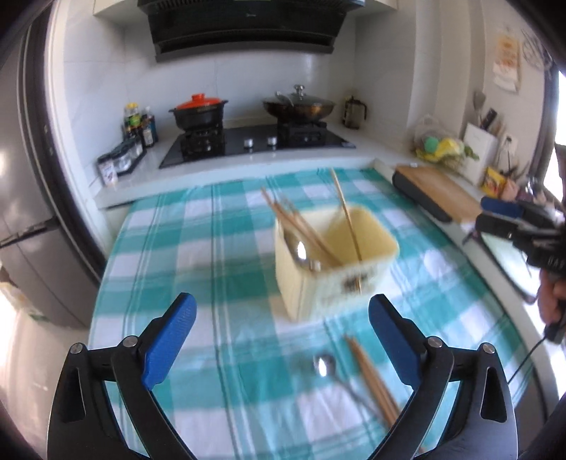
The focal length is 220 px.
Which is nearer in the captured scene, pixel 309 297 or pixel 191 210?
pixel 309 297

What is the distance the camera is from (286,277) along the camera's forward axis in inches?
12.27

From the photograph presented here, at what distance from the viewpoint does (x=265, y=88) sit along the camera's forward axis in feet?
3.190

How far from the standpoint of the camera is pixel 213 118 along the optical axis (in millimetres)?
745

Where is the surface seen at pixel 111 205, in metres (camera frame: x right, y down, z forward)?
(-0.576, -0.100, 0.576)

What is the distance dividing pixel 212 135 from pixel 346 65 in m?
0.890

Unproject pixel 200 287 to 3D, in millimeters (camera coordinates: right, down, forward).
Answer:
(-149, 97, 373)

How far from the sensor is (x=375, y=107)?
3.013 feet

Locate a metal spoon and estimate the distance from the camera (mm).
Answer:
[301,249], 307 mm

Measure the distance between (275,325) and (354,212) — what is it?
228mm

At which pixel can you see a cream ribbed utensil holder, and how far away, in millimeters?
(339, 279), 260 millimeters

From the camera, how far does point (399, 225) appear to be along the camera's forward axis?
20.23 inches

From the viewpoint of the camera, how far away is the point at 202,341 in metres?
0.295

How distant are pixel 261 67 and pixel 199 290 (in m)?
1.094

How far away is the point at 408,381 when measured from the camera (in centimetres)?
6.1

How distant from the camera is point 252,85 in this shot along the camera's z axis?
0.942 meters

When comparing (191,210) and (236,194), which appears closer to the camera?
(191,210)

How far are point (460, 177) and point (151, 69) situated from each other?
1548 mm

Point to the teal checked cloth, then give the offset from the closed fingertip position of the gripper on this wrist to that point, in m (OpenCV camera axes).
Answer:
[212,247], offset (-0.147, -0.006, 0.320)

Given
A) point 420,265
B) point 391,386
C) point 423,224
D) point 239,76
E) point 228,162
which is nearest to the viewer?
point 391,386
